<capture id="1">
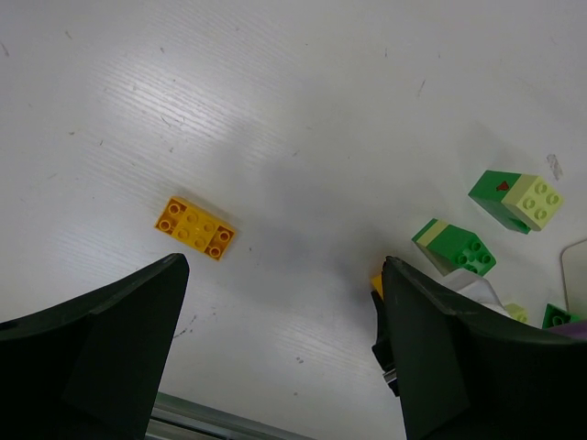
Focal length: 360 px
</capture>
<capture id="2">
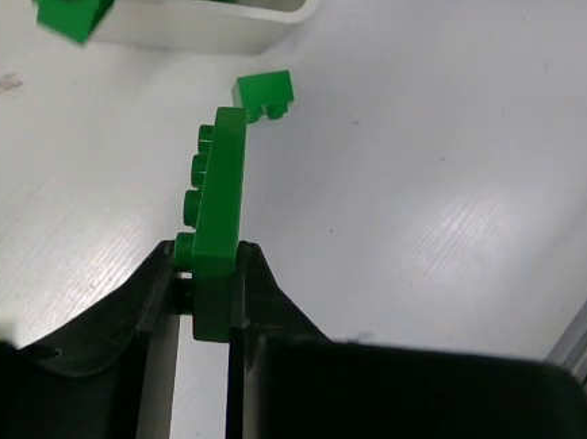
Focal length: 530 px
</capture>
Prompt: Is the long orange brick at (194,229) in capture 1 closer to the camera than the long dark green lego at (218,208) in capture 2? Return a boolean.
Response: false

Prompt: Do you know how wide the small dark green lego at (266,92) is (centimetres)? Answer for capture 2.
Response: 3.4

